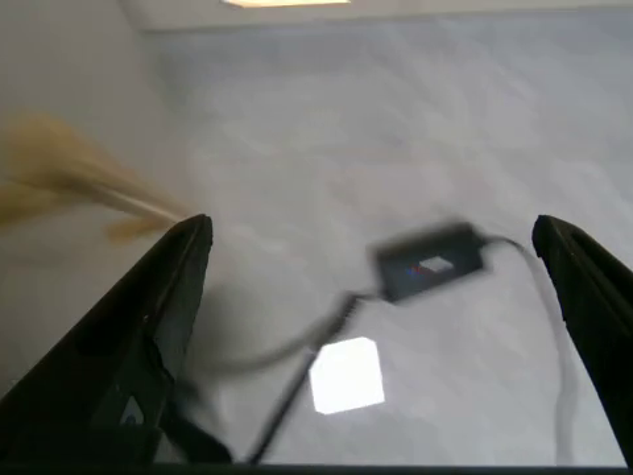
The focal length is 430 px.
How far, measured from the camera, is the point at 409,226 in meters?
0.860

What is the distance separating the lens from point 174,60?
79.9cm

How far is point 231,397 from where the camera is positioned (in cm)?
80.0

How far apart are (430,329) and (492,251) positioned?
0.212 meters

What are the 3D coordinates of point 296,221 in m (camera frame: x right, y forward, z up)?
(-0.037, 0.827, 0.031)

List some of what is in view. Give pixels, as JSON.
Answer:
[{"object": "cable", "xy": [431, 257]}]

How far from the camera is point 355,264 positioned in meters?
0.840

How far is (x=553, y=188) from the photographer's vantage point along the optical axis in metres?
0.913

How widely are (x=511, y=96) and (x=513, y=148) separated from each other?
110 millimetres

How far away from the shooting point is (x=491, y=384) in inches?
34.70

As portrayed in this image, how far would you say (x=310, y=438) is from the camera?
32.54 inches

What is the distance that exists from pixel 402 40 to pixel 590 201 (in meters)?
0.545

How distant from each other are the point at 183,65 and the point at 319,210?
1.188 ft

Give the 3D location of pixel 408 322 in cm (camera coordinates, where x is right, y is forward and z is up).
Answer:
(18.5, 85.4, -17.1)

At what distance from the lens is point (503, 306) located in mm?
888
